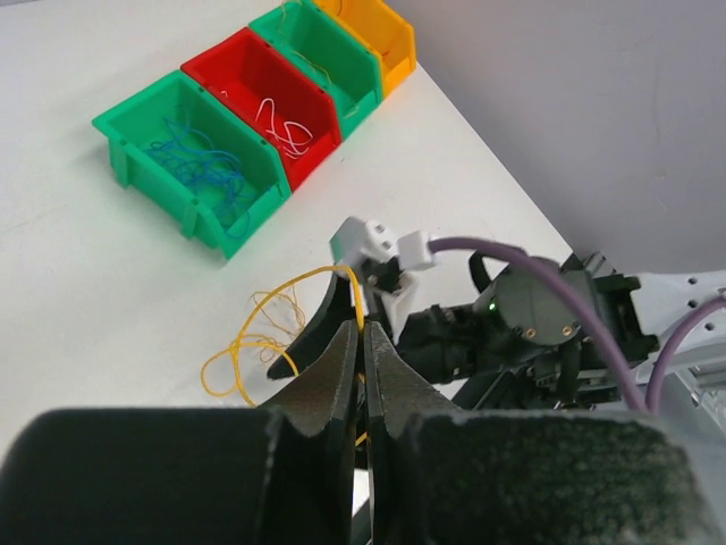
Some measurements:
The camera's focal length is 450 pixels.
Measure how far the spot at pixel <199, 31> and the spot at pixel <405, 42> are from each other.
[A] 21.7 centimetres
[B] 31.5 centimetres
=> [B] 31.5 centimetres
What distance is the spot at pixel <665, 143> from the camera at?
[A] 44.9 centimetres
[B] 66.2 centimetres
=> [B] 66.2 centimetres
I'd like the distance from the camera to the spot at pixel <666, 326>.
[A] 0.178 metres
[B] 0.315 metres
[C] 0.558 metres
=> [B] 0.315 metres
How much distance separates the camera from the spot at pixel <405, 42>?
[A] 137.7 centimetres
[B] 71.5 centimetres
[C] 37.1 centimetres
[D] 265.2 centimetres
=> [B] 71.5 centimetres
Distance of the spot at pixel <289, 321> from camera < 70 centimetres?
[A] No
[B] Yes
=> [B] Yes
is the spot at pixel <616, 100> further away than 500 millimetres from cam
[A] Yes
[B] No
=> [A] Yes
